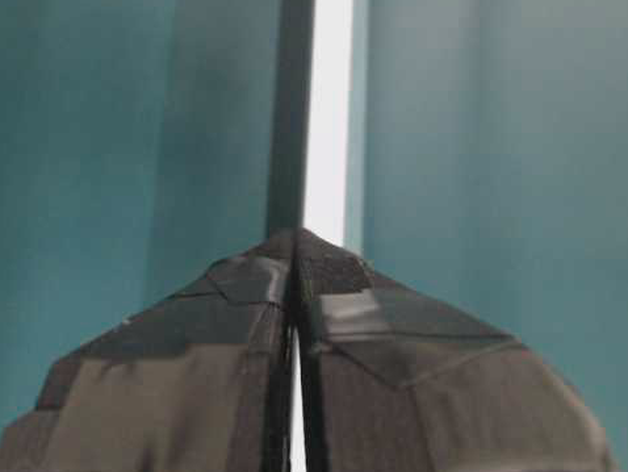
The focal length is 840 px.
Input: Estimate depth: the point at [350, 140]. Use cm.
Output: Looks like 36 cm.
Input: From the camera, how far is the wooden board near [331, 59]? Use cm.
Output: Approximately 37 cm.
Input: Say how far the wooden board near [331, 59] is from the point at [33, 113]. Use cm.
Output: Roughly 13 cm.
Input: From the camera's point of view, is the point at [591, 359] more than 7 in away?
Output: Yes.
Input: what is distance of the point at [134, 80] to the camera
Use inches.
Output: It's about 14 in away.
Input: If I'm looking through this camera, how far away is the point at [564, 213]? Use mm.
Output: That's 359 mm.
